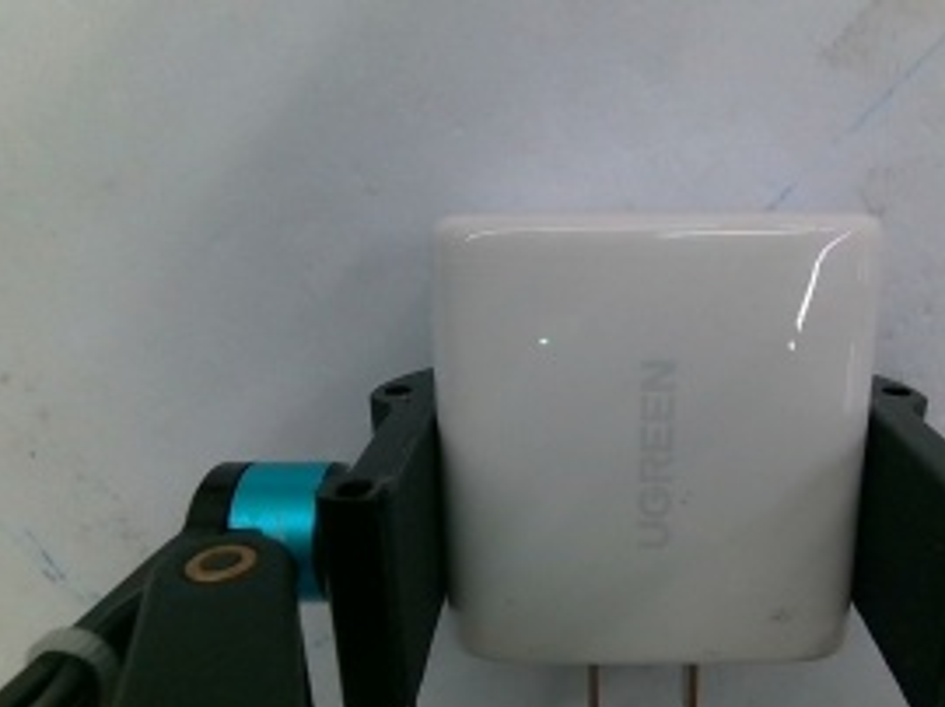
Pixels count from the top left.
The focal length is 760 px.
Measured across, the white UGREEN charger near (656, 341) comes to 41 millimeters.
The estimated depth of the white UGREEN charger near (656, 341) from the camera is 70 millimeters.
